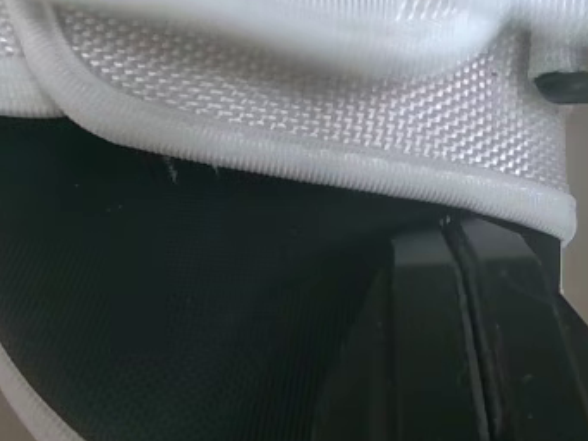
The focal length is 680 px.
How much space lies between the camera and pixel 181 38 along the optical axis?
9.4cm

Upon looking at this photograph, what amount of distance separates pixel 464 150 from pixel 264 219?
0.100 feet

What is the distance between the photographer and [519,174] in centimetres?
9.9

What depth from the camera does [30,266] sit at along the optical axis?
0.095m

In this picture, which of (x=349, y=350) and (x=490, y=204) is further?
(x=490, y=204)

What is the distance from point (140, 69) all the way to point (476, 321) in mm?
57

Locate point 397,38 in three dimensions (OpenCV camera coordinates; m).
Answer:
(0.013, -0.024, 0.087)

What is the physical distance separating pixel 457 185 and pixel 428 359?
0.040 metres

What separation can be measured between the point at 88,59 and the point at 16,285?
3.1 centimetres

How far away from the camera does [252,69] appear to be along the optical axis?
0.309ft

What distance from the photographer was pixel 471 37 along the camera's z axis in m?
0.090

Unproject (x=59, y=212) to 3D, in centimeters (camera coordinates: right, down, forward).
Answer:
(-3.2, -0.1, 9.8)

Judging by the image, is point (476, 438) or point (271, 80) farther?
point (271, 80)

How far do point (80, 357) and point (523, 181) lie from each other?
66mm

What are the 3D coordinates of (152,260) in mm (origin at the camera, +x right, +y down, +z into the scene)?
(-19, 5, 95)

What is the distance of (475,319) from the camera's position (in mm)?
64

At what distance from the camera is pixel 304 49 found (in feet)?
0.288

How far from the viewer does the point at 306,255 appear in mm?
93

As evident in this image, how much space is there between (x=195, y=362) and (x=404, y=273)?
1.29 inches

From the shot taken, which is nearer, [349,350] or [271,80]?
[349,350]

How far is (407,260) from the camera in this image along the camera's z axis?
74 mm
